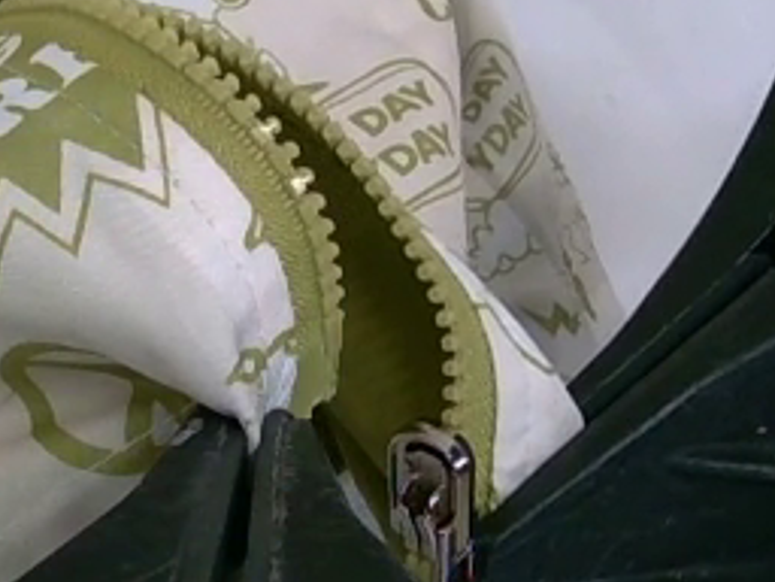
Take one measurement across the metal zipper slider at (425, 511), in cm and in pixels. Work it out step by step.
True size ≈ 1.2 cm
Opposite edges: (389, 510), (474, 513)
Size in pixels = √((474 − 389)² + (513 − 510)²) = 85 px
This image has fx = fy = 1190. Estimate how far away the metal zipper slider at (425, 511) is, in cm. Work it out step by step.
Depth = focal length × true size ÷ size in pixels = 1190 × 1.2 ÷ 85 = 16.8 cm
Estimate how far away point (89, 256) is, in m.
0.14
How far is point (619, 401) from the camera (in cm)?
17.6
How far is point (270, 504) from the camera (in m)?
0.11
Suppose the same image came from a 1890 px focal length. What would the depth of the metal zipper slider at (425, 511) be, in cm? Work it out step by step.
Depth = focal length × true size ÷ size in pixels = 1890 × 1.2 ÷ 85 = 26.7 cm
